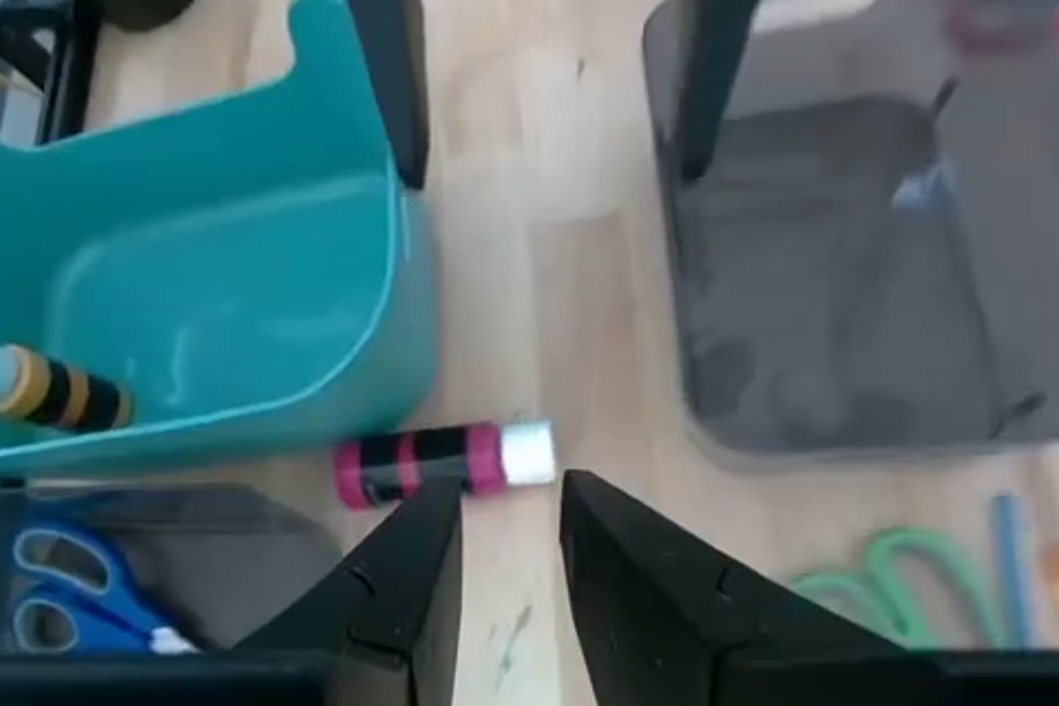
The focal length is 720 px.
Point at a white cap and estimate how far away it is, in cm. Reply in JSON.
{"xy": [527, 439], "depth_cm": 31.9}
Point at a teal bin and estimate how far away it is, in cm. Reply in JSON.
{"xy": [189, 248], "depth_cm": 42.8}
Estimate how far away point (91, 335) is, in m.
0.430
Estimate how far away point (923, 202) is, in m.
0.319
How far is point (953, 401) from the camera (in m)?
0.295
